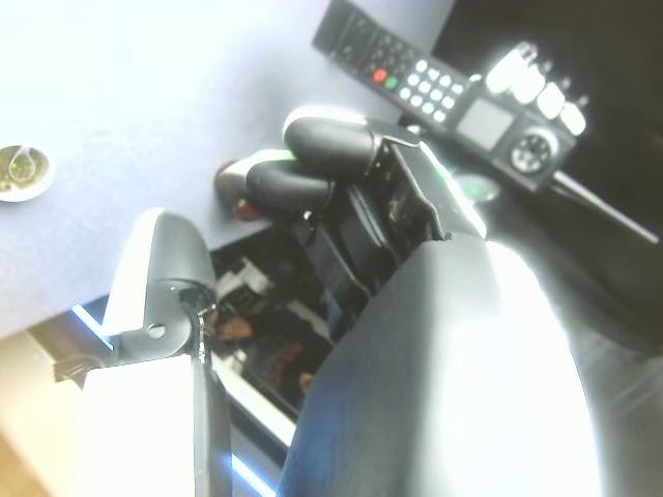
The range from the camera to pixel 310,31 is 331 millimetres.
